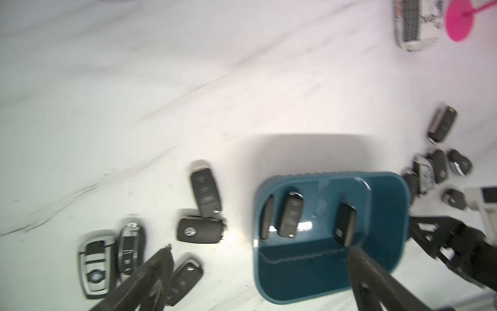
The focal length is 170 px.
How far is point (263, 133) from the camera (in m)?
0.27
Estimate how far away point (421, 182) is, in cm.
33.6
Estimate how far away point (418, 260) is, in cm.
38.6
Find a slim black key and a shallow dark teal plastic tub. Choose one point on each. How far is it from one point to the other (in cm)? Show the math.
Slim black key: at (204, 186), depth ≈ 23.9 cm
Shallow dark teal plastic tub: at (299, 266), depth ≈ 28.0 cm
Difference in the image plane ≈ 18.9 cm
Depth difference = 28.0 - 23.9 = 4.1 cm
Straight-line distance = sqrt(difference in the image plane^2 + depth difference^2) = sqrt(18.9^2 + 4.1^2) = 19.3 cm
